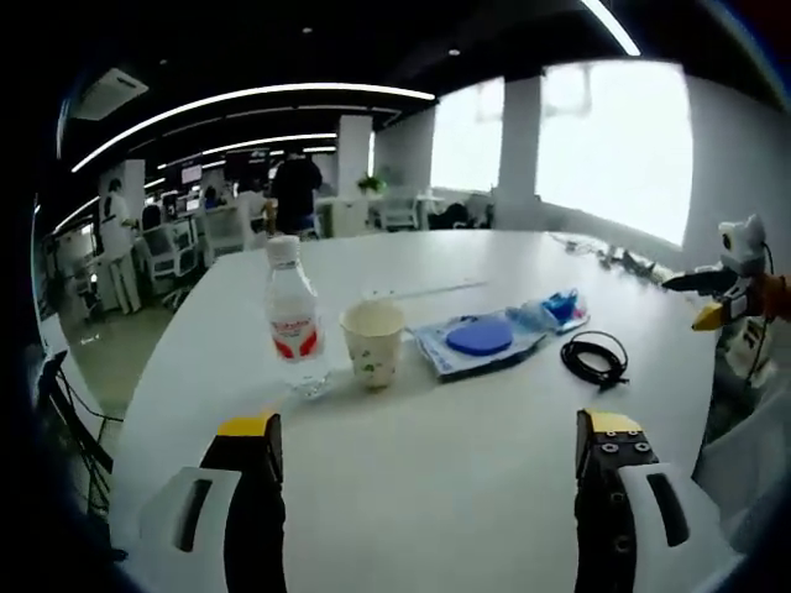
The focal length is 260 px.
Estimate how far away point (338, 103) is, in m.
3.804
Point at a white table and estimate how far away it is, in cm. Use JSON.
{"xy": [496, 457], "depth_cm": 21.3}
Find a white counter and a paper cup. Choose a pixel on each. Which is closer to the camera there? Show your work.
White counter: pixel (420, 507), depth: about 16.7 cm
Paper cup: pixel (372, 342), depth: about 25.6 cm
Comparison: 16.7 < 25.6
Closer: white counter
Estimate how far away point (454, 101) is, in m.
3.311
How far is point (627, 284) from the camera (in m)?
0.714
